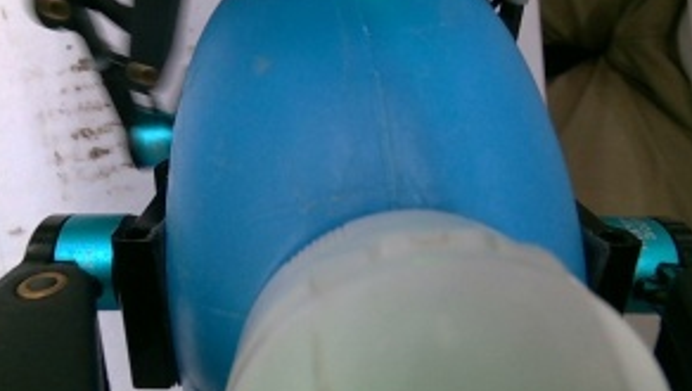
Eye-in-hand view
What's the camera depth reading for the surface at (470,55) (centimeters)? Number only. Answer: 9.2
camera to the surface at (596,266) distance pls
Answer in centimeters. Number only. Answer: 10.0
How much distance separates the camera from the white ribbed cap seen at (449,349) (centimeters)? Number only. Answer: 6.0
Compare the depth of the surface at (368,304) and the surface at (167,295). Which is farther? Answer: surface at (167,295)
